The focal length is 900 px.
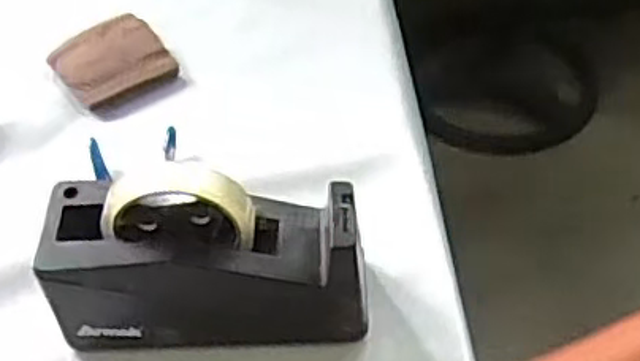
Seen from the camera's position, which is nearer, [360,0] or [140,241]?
[140,241]

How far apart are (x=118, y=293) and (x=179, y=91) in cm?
27.5

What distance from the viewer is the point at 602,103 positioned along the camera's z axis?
2014 millimetres

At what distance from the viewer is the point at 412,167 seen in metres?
0.72

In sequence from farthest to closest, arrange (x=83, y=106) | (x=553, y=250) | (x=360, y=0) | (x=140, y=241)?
(x=553, y=250), (x=360, y=0), (x=83, y=106), (x=140, y=241)

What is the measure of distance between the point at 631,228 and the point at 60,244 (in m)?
1.48

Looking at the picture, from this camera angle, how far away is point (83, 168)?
0.74 metres

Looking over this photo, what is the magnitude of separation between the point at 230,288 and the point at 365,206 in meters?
0.16

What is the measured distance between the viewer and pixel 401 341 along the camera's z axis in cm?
59.7

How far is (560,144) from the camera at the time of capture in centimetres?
196.9

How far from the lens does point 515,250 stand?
179.1 cm

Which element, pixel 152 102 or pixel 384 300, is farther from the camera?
pixel 152 102

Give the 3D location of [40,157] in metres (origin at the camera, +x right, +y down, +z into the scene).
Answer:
(-0.234, -0.019, 0.744)

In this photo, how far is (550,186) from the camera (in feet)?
6.16

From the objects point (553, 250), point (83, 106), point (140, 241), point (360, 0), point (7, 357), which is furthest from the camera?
point (553, 250)

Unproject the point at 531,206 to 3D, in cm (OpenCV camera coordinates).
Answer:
(43.2, 5.4, 184.7)

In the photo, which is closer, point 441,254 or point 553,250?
point 441,254

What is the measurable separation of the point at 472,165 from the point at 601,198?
27.8 cm

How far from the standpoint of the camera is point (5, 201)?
2.380ft

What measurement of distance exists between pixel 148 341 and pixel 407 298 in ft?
0.59

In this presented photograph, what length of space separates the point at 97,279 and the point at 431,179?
0.946 ft

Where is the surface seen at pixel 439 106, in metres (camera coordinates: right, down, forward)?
(0.270, -0.166, 2.038)

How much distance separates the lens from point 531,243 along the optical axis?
70.71 inches
